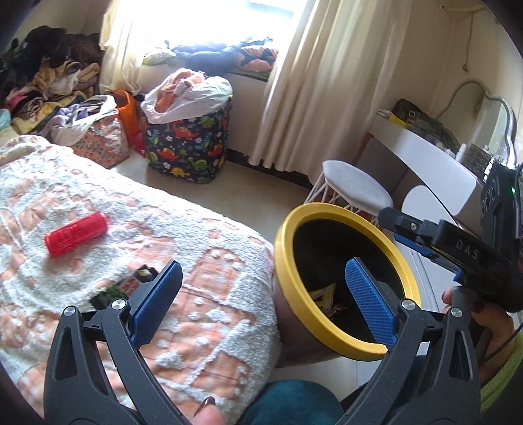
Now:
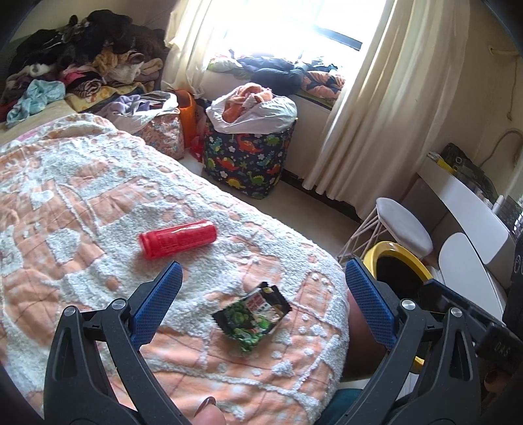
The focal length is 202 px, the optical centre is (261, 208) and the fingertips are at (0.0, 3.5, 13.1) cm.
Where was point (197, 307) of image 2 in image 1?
[88, 295]
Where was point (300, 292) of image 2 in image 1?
[194, 273]
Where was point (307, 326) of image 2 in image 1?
[201, 312]
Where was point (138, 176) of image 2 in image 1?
[54, 184]
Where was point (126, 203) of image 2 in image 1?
[42, 210]
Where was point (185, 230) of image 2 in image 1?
[78, 224]
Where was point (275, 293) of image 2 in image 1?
[153, 276]
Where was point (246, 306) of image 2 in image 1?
[122, 290]
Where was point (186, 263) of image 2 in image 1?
[83, 256]
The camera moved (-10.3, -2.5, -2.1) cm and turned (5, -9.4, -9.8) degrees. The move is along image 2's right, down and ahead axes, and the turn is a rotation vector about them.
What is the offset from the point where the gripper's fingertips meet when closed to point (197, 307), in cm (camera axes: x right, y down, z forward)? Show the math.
Same point in image 1: (88, 295)
Lens distortion: too large to triangulate
Depth by eye ≈ 17.5 cm
Right of the camera ≈ -6.3 cm
Down from the camera ≈ 9.8 cm
From the fingertips = (right, down, depth) - fingertips = (-6.3, 9.8, 17.5) - (0.0, 3.5, 13.1) = (-6.3, 6.3, 4.4) cm
Between the fingers? no
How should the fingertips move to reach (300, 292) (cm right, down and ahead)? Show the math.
Same point in image 1: (194, 273)
Lens distortion: too large to triangulate
Depth by eye ≈ 23.4 cm
Right of the camera ≈ 4.9 cm
Down from the camera ≈ 10.6 cm
From the fingertips = (right, down, depth) - fingertips = (4.9, 10.6, 23.4) - (0.0, 3.5, 13.1) = (4.9, 7.1, 10.3) cm
Between the fingers? no
